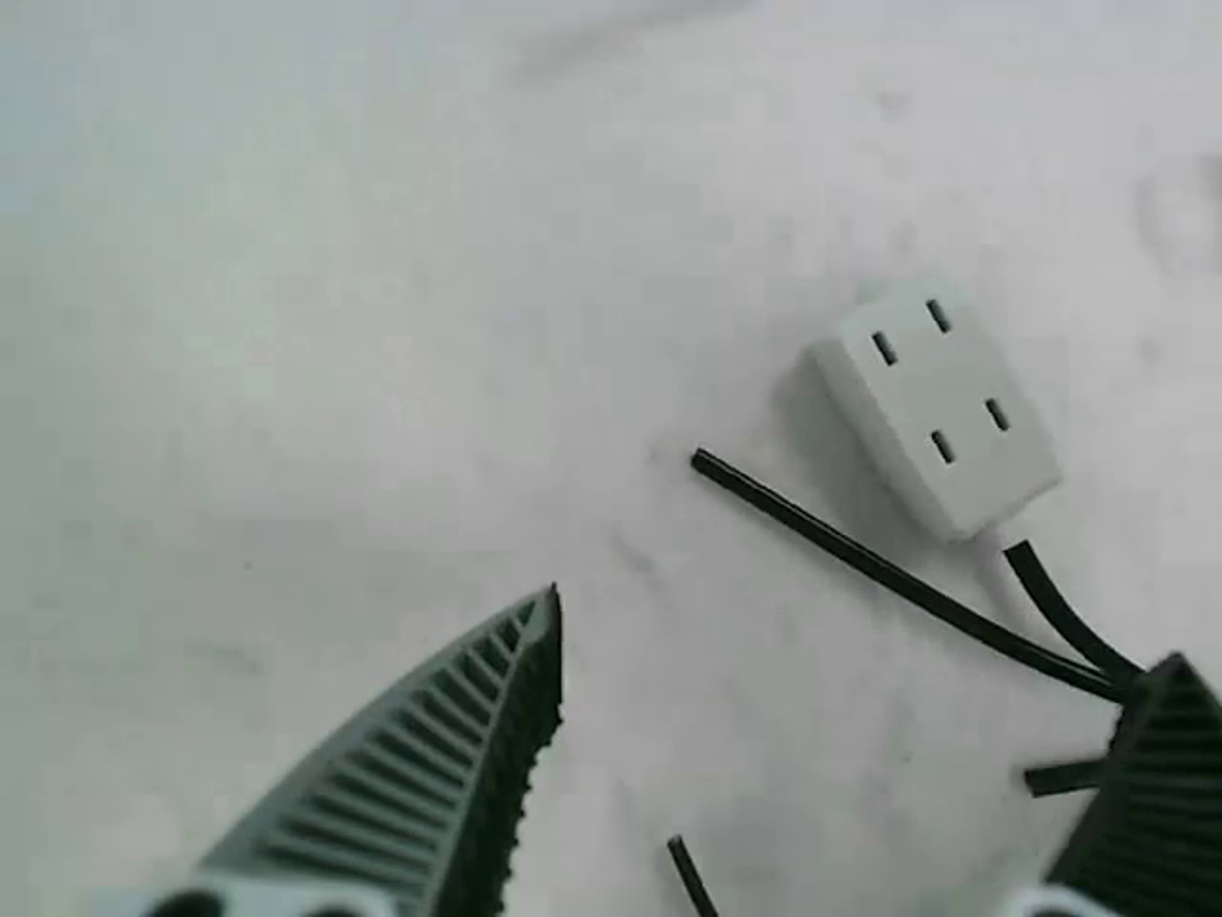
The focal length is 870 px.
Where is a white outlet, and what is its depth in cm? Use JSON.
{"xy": [923, 383], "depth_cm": 15.6}
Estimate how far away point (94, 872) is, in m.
0.181
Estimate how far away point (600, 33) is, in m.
0.162
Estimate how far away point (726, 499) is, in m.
0.170
